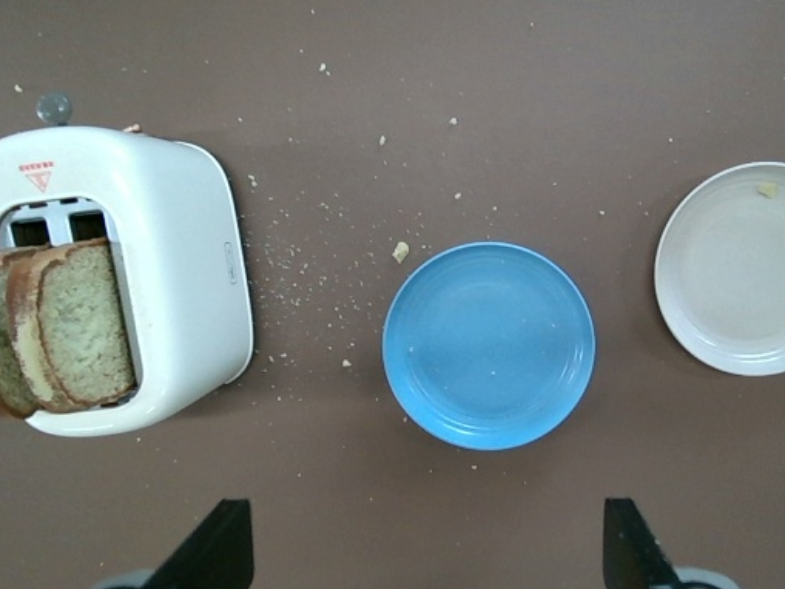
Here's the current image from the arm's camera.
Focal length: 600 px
Operator: For the toaster to end up at the blue plate at (488, 329), does it shift right or left?
Robot: right
Operator: Answer up or down. In the frame, which way is the blue plate at (488, 329) from the toaster?
Robot: down
Operator: Does moving the gripper forward 100 mm result in the fingertips passing the toaster?
Robot: No
